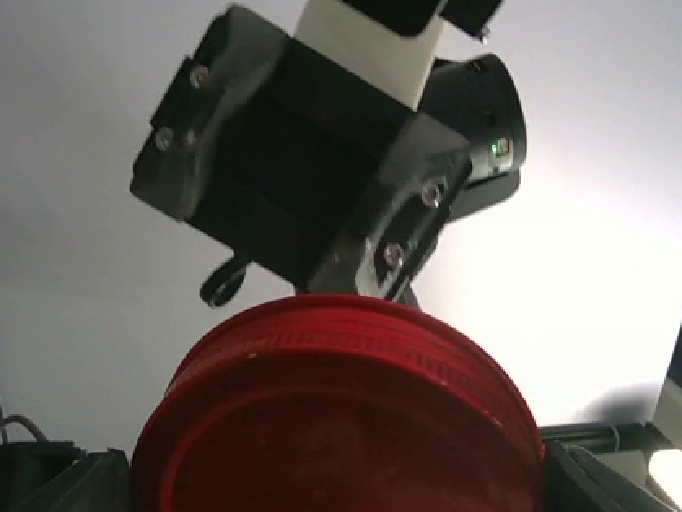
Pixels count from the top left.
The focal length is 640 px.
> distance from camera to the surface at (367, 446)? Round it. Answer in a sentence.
The camera is 8 cm from the surface at (367, 446).
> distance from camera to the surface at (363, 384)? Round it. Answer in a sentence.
The camera is 8 cm from the surface at (363, 384).
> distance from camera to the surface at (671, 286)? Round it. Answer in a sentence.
The camera is 90 cm from the surface at (671, 286).
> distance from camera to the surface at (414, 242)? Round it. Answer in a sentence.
The camera is 21 cm from the surface at (414, 242).
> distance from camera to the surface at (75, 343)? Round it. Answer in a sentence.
The camera is 76 cm from the surface at (75, 343).
